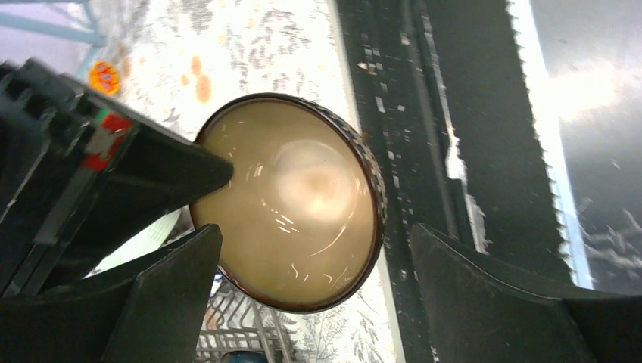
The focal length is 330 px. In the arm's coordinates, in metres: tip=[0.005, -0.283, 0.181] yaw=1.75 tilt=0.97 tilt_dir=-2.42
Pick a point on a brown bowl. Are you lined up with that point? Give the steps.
Brown bowl: at (297, 209)
Where the gripper would land, going straight down: (350, 217)
Error right in the image ≈ -0.036 m
Error up in the image ≈ 0.000 m
Image right, in the arm's axes = (cos(yaw), sin(yaw)) = (cos(1.75), sin(1.75)) = (-0.178, 0.984)
Image up, in the arm's axes = (-sin(yaw), cos(yaw)) = (-0.984, -0.178)
Move = error right * image right + error up * image up = -0.036 * (-0.178, 0.984) + 0.000 * (-0.984, -0.178) = (0.006, -0.035) m
Target = tip + move = (0.005, -0.283) + (0.006, -0.035) = (0.011, -0.318) m
Distance to move = sqrt(0.006^2 + (-0.035)^2) = 0.036 m
Lined up (within 0.02 m)? 0.036 >= 0.02, so no
